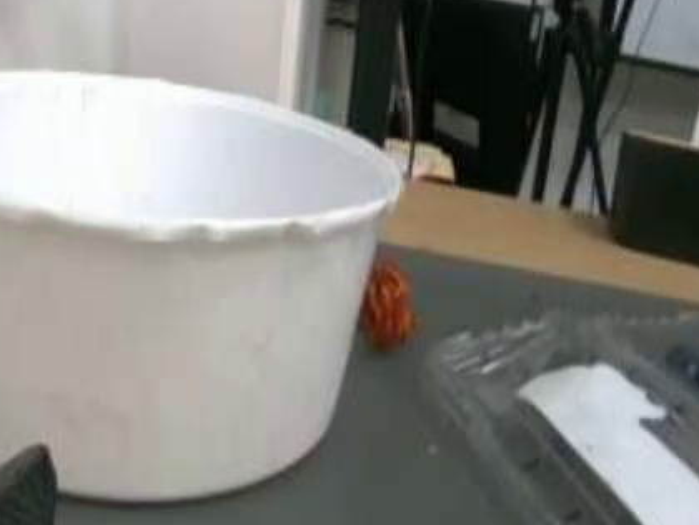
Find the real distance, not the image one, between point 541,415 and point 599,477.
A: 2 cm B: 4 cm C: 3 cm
B: 4 cm
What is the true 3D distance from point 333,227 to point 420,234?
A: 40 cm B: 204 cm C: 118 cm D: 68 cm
A: 40 cm
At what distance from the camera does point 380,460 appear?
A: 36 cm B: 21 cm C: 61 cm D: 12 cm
A: 36 cm
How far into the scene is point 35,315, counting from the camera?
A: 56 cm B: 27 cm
B: 27 cm
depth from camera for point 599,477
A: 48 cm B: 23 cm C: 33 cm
C: 33 cm
